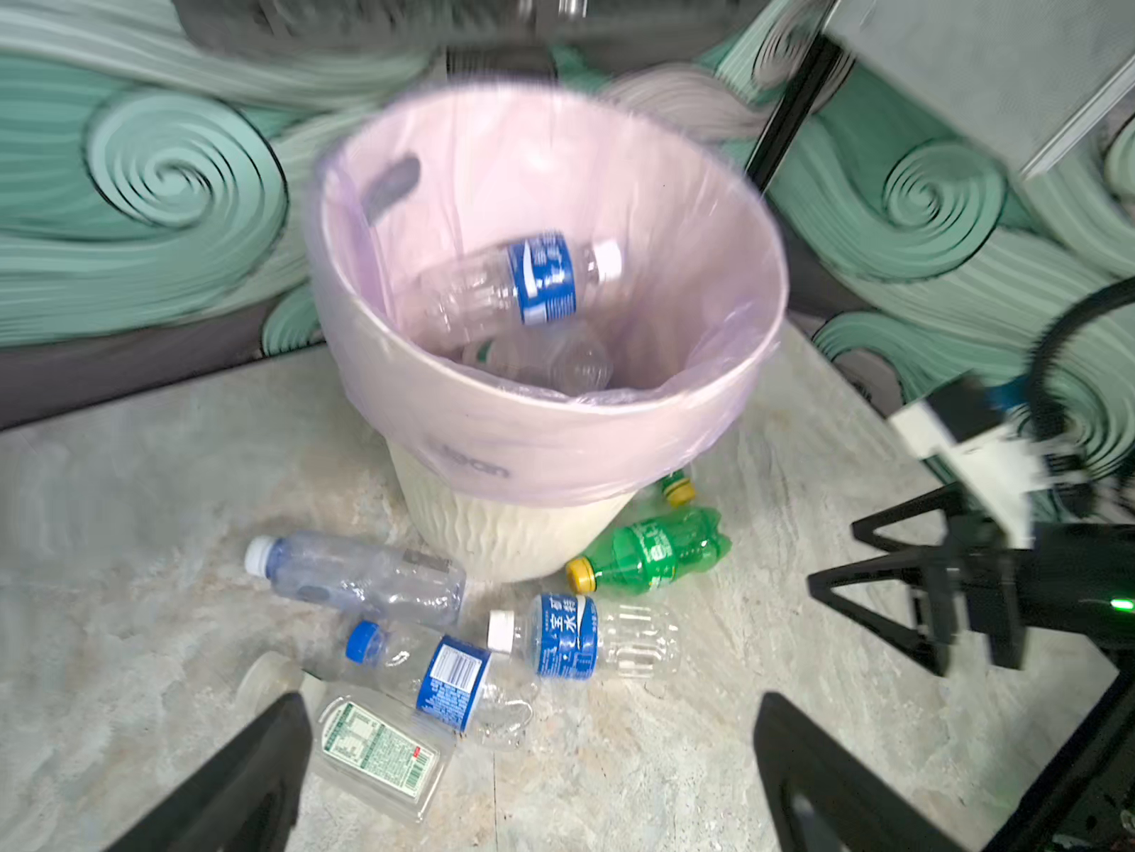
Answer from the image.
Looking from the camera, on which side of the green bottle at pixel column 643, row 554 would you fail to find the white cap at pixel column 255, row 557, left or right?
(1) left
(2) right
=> 2
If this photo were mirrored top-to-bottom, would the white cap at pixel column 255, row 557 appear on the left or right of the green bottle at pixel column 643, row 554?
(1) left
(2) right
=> 1
